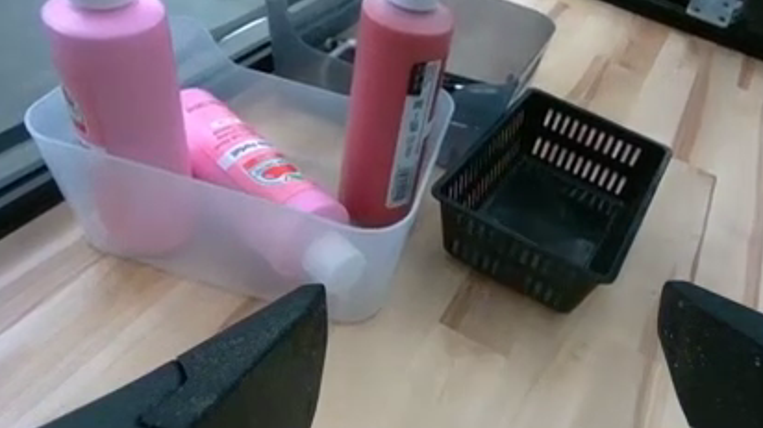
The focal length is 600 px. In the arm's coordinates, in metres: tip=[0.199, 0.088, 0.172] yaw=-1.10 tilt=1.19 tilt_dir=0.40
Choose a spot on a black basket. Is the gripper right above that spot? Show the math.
Black basket: pixel (543, 195)
Spot straight below the gripper: below the image
Error right in the image ≈ 0.095 m
Error up in the image ≈ 0.255 m
Image right, in the arm's axes = (cos(yaw), sin(yaw)) = (cos(-1.10), sin(-1.10)) = (0.454, -0.891)
Image up, in the arm's axes = (-sin(yaw), cos(yaw)) = (0.891, 0.454)
Move = error right × image right + error up × image up = 0.095 × (0.454, -0.891) + 0.255 × (0.891, 0.454) = (0.270, 0.031) m
Target = tip + move = (0.199, 0.088) + (0.270, 0.031) = (0.469, 0.119) m
Distance to move = √(0.270² + 0.031²) = 0.272 m
Lined up (within 0.02 m)? 0.272 ≥ 0.02, so no
